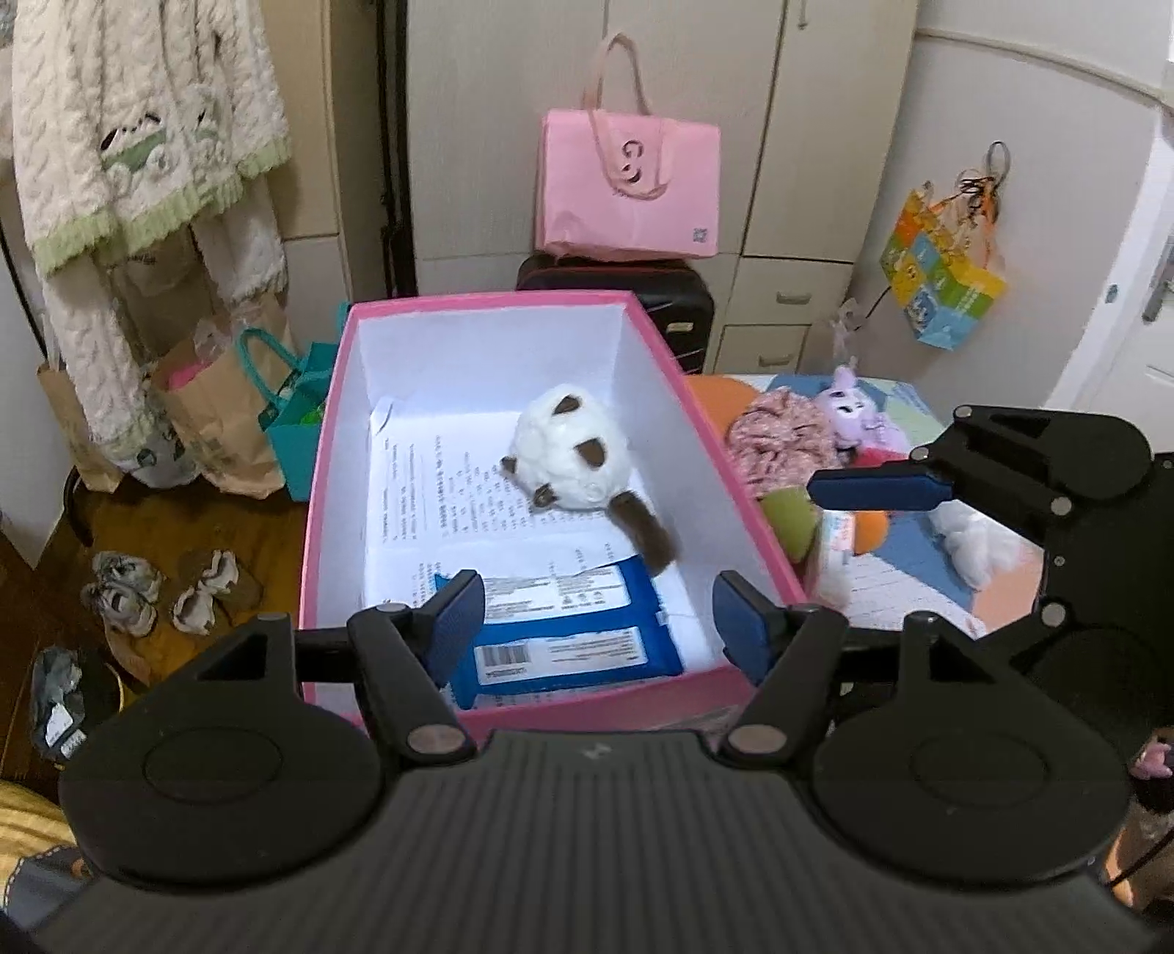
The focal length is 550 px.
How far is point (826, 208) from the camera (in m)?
1.103
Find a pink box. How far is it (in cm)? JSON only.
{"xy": [734, 500], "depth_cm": 27.0}
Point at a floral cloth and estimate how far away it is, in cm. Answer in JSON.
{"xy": [782, 441], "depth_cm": 40.4}
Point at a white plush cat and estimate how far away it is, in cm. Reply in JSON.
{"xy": [577, 459], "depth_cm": 34.2}
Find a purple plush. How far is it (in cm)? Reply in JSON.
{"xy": [852, 412], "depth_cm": 44.6}
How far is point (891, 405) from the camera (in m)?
0.527
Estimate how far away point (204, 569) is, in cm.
96.0
